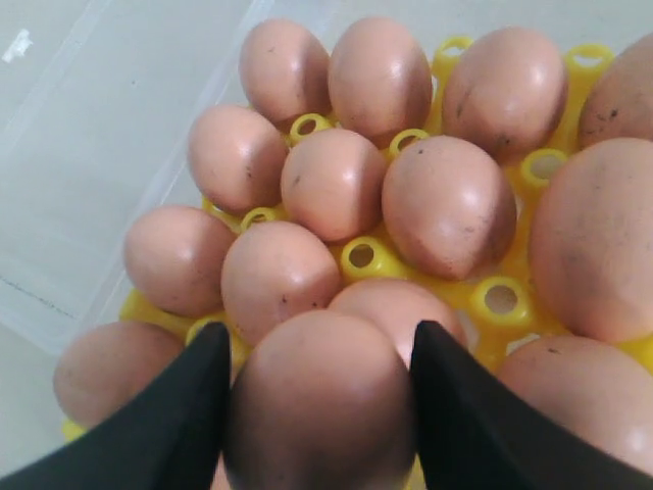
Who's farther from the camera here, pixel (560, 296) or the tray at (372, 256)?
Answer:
tray at (372, 256)
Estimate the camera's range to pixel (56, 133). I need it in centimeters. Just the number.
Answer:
36.9
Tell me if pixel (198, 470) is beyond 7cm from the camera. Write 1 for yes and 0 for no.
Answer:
1
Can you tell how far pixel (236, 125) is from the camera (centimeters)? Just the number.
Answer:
20.7
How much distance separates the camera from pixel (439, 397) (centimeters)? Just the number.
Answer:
9.6
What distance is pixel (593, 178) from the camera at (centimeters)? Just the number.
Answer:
13.5
